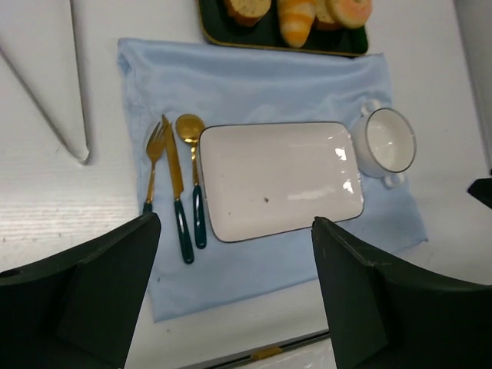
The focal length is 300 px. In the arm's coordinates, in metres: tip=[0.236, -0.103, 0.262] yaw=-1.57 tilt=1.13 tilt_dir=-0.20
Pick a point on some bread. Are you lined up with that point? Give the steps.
Bread: pixel (247, 11)
Spot straight below the gripper: (164, 238)
Error right in the picture: about 0.094 m
Error up in the picture: about 0.334 m
Picture right, in the arm's axes = (cos(yaw), sin(yaw)) = (cos(-1.57), sin(-1.57)) = (0.001, -1.000)
Picture up, in the arm's axes = (-sin(yaw), cos(yaw)) = (1.000, 0.001)
Move = error right * picture right + error up * picture up = 0.094 * (0.001, -1.000) + 0.334 * (1.000, 0.001) = (0.334, -0.094) m
Goal = tip + move = (0.236, -0.103) + (0.334, -0.094) = (0.570, -0.197) m
Length of the move = sqrt(0.334^2 + (-0.094)^2) = 0.347 m
Lined up (within 0.02 m)? 0.347 >= 0.02, so no
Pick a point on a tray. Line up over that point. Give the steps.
Tray: pixel (221, 31)
Spot straight below the gripper: (164, 238)
Error right in the picture: about 0.062 m
Error up in the picture: about 0.309 m
Picture right, in the arm's axes = (cos(yaw), sin(yaw)) = (cos(-1.57), sin(-1.57)) = (0.001, -1.000)
Picture up, in the arm's axes = (-sin(yaw), cos(yaw)) = (1.000, 0.001)
Move = error right * picture right + error up * picture up = 0.062 * (0.001, -1.000) + 0.309 * (1.000, 0.001) = (0.309, -0.062) m
Goal = tip + move = (0.236, -0.103) + (0.309, -0.062) = (0.545, -0.165) m
Length of the move = sqrt(0.309^2 + (-0.062)^2) = 0.315 m
Lined up before the move (within 0.02 m)? 0.315 >= 0.02, so no
